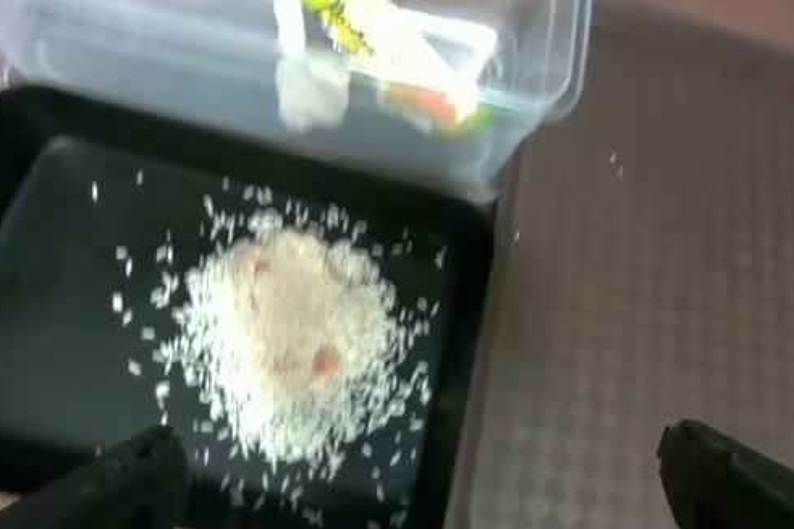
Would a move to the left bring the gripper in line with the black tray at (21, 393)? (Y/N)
Y
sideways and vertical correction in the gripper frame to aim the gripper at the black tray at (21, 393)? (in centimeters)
left by 19.6 centimeters / down by 9.7 centimeters
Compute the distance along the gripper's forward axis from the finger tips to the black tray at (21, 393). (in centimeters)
13.1 centimeters
